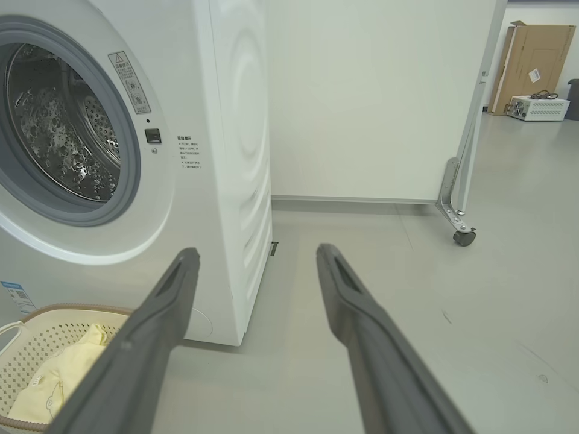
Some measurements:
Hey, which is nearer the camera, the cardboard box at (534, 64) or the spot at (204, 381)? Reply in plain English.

The spot at (204, 381) is closer.

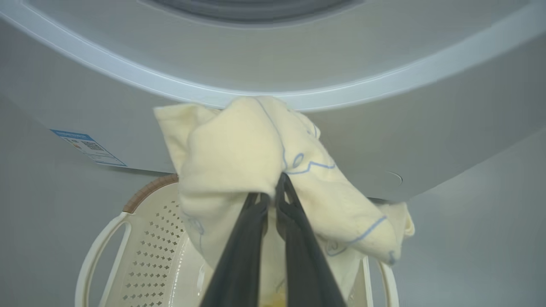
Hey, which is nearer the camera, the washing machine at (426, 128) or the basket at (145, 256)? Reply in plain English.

The washing machine is closer.

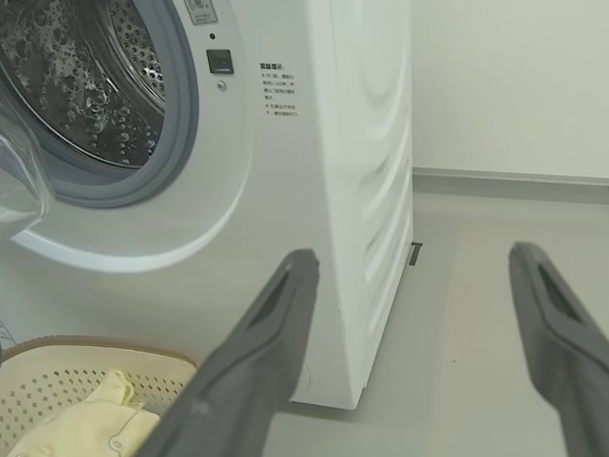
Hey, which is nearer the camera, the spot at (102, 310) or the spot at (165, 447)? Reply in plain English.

The spot at (165, 447) is closer.

